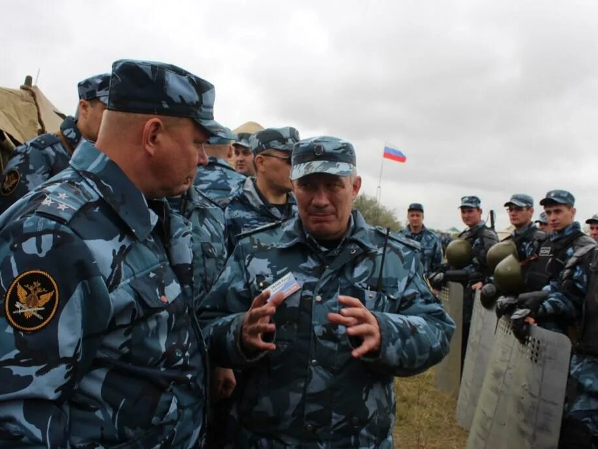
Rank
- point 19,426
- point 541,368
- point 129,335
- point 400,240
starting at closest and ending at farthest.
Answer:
1. point 19,426
2. point 129,335
3. point 400,240
4. point 541,368

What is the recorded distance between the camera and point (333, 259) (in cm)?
216

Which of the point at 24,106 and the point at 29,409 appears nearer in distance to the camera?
the point at 29,409

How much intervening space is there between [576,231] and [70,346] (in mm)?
6180

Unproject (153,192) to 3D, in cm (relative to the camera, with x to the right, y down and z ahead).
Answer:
(-44, -10, 157)

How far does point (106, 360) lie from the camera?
4.32 feet

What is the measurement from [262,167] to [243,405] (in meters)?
1.96

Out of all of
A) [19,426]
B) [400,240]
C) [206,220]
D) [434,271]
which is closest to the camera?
[19,426]

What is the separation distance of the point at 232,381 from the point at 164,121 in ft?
3.55

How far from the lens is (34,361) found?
1.14m

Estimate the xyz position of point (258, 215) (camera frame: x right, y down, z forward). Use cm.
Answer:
(-28, -6, 363)

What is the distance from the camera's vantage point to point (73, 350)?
120 cm

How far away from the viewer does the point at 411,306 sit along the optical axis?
2156mm

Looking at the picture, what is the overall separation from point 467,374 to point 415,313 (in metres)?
3.97

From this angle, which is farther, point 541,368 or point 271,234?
point 541,368

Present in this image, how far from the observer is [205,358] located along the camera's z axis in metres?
1.72

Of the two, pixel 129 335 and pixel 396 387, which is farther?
pixel 396 387

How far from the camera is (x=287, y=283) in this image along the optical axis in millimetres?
1920

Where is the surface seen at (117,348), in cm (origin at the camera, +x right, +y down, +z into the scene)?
(-46, 32, 133)

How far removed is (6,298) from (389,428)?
1506 mm

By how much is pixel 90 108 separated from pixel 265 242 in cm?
143

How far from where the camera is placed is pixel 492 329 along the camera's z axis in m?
5.30

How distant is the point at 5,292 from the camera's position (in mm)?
1157
